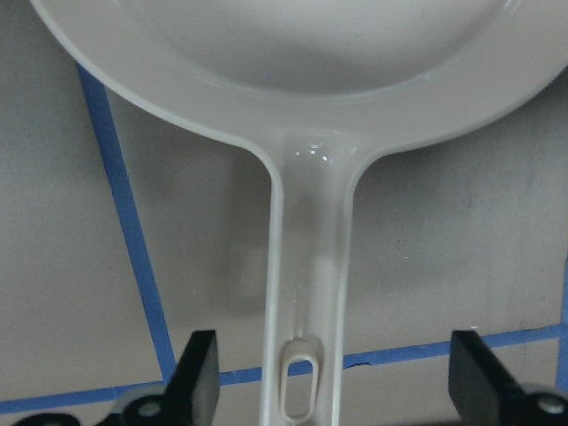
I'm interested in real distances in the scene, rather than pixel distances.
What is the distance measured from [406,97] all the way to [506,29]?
53 millimetres

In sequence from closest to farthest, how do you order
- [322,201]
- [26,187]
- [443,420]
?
1. [322,201]
2. [26,187]
3. [443,420]

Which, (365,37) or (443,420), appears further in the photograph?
(443,420)

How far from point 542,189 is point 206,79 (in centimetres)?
18.1

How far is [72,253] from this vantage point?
25.7 centimetres

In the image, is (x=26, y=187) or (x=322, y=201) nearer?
(x=322, y=201)

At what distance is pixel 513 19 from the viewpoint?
0.219m

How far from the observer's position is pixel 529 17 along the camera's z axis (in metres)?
0.216

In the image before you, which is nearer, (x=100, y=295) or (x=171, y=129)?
(x=171, y=129)

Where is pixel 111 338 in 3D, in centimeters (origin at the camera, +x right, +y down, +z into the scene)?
(-9.6, 7.0, 27.6)

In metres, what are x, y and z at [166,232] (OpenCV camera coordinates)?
(-0.061, 0.010, 0.255)

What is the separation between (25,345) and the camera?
0.902ft

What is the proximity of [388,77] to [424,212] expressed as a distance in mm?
73

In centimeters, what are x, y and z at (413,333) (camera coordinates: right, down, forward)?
(7.6, 7.0, 28.3)

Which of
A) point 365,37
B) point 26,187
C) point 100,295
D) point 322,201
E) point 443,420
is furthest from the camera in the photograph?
point 443,420

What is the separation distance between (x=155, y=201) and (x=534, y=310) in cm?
22.3

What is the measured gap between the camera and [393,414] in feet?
0.996

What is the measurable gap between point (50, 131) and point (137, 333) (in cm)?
11.6

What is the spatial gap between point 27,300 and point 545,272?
0.937 ft

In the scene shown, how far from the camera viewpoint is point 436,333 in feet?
0.932

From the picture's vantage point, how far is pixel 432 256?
266mm

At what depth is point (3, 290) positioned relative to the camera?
0.263 metres

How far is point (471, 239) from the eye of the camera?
264 mm
